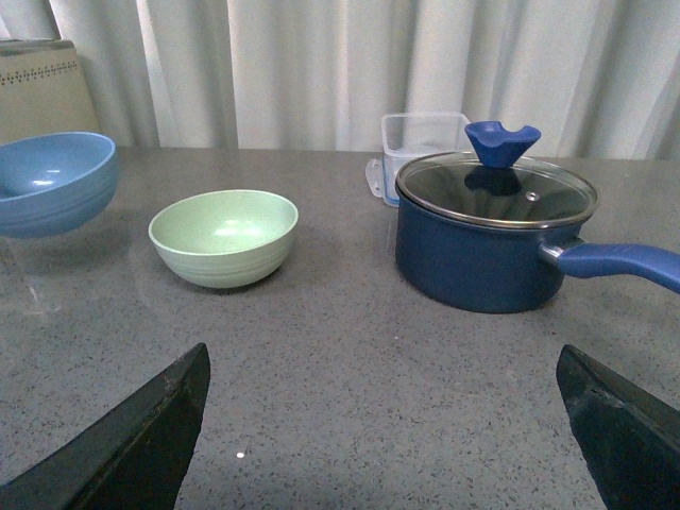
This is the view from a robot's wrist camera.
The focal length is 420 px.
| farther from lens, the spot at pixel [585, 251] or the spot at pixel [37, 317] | The spot at pixel [37, 317] |
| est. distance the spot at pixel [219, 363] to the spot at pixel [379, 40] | 56.6 cm |
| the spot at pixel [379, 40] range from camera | 65.9 cm |
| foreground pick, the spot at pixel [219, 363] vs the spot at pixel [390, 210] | The spot at pixel [219, 363] |
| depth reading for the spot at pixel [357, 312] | 36.2 cm |
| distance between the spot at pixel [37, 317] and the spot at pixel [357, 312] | 27.3 cm |
